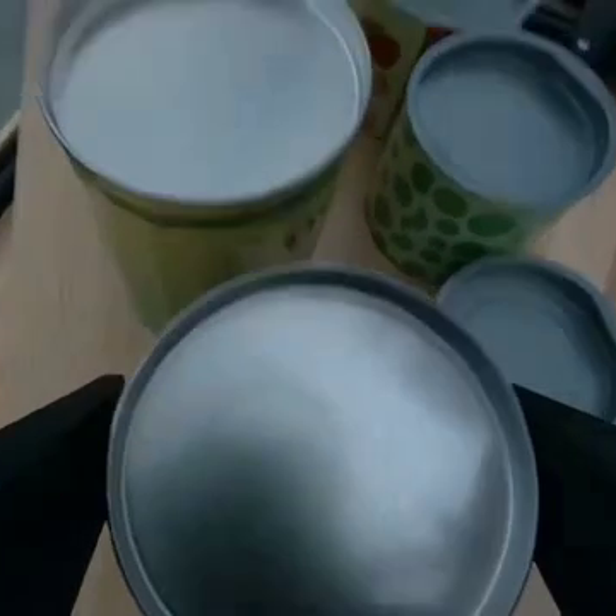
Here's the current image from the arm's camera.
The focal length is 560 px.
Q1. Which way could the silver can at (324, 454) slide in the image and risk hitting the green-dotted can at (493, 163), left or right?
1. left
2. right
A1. 2

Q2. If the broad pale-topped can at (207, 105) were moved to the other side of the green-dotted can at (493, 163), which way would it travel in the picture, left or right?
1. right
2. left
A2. 1

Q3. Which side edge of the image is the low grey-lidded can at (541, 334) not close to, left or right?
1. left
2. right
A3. 1

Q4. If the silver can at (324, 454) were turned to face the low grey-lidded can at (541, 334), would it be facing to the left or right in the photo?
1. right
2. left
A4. 1

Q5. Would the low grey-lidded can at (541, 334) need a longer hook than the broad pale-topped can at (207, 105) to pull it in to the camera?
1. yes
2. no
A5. 1

